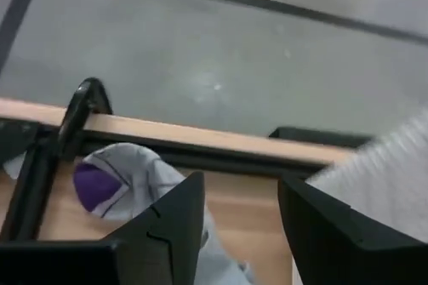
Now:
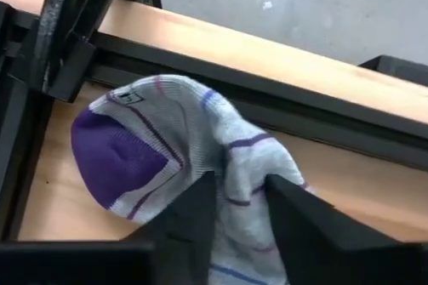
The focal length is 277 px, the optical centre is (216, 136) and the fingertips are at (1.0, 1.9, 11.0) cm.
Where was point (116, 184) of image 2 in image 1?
[97, 198]
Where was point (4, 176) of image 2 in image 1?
[36, 202]
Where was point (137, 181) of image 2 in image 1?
[108, 196]
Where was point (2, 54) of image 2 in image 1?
[37, 144]
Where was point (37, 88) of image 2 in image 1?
[56, 155]
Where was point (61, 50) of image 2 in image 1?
[69, 138]
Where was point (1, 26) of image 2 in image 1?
[36, 132]
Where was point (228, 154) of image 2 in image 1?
[152, 179]
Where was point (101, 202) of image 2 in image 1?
[87, 209]
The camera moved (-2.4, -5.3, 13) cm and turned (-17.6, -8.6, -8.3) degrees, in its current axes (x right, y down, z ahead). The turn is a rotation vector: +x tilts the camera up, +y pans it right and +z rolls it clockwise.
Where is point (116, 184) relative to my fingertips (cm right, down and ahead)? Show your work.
Same point in image 1: (97, 198)
Lens distortion: small
With the camera's turn undone = (97, 198) rotated by (17.6, 8.6, 8.3) degrees = (144, 97)
Parallax in y = 97 - 184 = -87 px
Pixels from centre = 97 - 136 = -39 px
Depth = (focal length * move down - pixels from centre * move ahead) / parallax = (277 * (-5.3) - (-39) * 13) / (-87) = (-1468.1 - (-507)) / (-87) = -961.1 / (-87) = 11.0 cm
Right of the camera = (x - centre x) * depth / focal length = (116 - 216) * 11.0 / 277 = -4.0 cm
Down from the camera = (y - centre y) * depth / focal length = (184 - 136) * 11.0 / 277 = 1.9 cm
Offset = (right, down, depth) - fingertips = (-4.0, 1.9, 11.0) - (1.0, 1.9, 11.0) = (-5.0, 0.0, 0.0) cm
Is that point where the fingertips would close? no
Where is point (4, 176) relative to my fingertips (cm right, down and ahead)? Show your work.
Same point in image 1: (36, 202)
Lens distortion: small
With the camera's turn undone = (36, 202) rotated by (17.6, 8.6, 8.3) degrees = (91, 93)
Parallax in x = 91 - 4 = 87 px
Pixels from centre = 91 - 216 = -125 px
Depth = (focal length * move right - pixels from centre * move ahead) / parallax = (277 * (-2.4) - (-125) * 13) / 87 = (-664.8 - (-1625)) / 87 = 960.2 / 87 = 11.0 cm
Right of the camera: about -8.6 cm
Down from the camera: about 1.6 cm
Offset = (right, down, depth) - fingertips = (-8.6, 1.6, 11.0) - (1.0, 1.9, 11.0) = (-9.6, -0.3, 0.0) cm
Is that point where the fingertips would close? no
